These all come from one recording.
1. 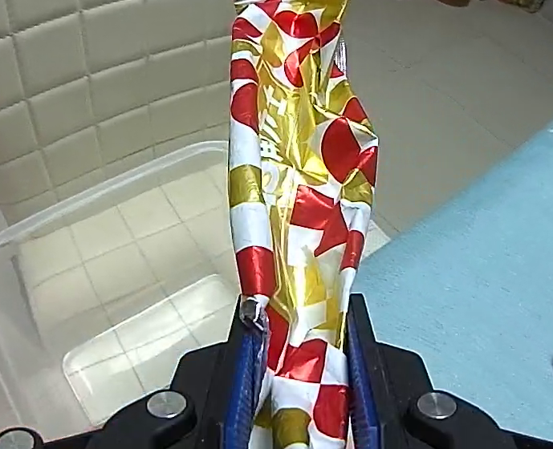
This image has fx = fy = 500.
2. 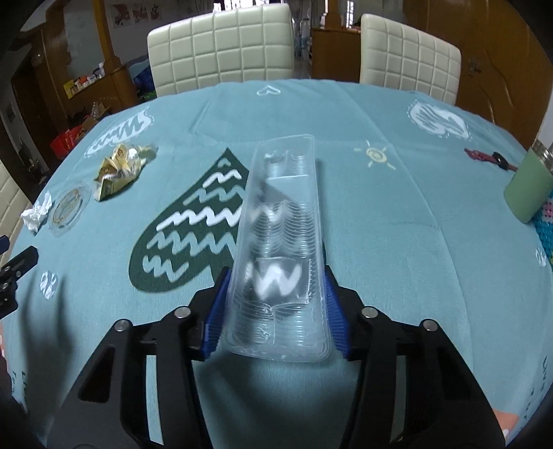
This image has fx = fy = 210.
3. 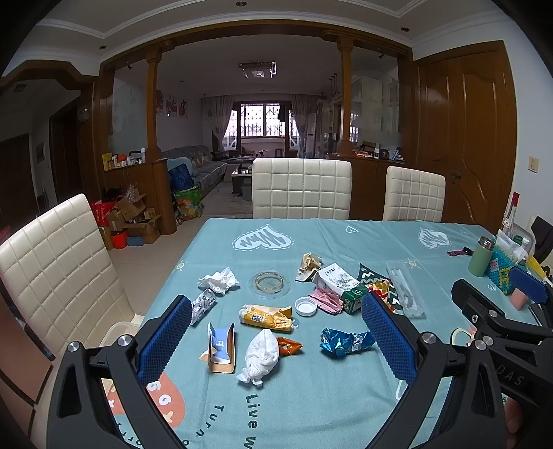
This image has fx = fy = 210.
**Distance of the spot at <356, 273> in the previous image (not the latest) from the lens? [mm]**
130 mm

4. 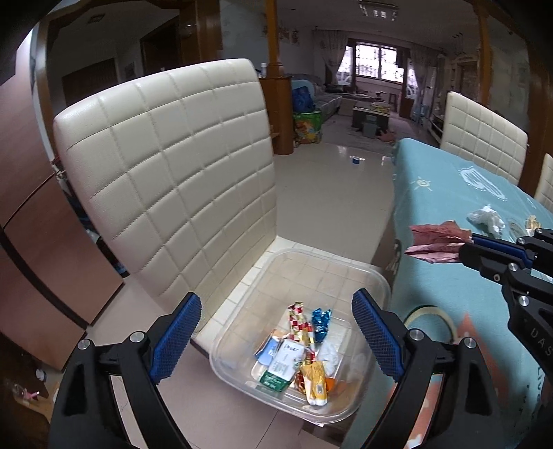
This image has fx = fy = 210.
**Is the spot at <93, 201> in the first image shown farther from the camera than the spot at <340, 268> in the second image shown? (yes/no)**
Yes

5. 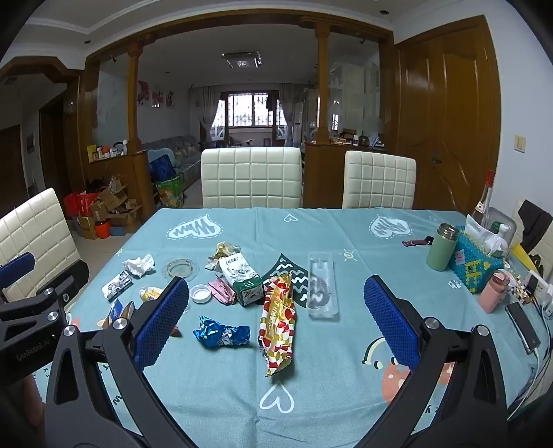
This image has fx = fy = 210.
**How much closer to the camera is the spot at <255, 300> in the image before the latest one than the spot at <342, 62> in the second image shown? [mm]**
953 mm

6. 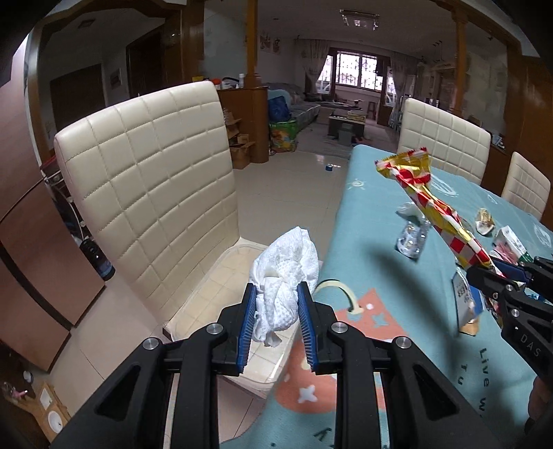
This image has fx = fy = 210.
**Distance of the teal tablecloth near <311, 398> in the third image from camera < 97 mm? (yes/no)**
No

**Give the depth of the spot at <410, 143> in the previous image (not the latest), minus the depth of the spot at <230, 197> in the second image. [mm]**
1471 mm

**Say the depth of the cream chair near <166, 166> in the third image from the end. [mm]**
268 mm

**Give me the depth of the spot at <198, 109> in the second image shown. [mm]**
304 mm

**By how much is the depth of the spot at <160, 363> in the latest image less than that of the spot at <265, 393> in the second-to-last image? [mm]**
149 mm

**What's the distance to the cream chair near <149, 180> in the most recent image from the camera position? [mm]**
344 mm

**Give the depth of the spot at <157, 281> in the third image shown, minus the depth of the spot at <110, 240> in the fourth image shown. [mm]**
1326 mm

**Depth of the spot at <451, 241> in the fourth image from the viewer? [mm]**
116 mm

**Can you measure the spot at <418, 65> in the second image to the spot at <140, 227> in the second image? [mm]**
782 mm

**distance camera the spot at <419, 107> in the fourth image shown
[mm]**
3670 mm

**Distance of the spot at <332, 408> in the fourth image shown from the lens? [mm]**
272 mm

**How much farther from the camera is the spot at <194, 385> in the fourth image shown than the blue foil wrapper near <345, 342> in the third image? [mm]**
416 mm

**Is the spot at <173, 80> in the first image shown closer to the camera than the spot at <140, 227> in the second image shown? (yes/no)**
No

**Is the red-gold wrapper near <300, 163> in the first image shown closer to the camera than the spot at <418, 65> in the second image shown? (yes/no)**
Yes

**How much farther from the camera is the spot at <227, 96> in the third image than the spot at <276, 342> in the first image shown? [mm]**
4606 mm

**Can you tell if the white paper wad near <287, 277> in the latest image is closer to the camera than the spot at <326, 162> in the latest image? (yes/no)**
Yes

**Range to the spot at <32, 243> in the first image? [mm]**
363 mm

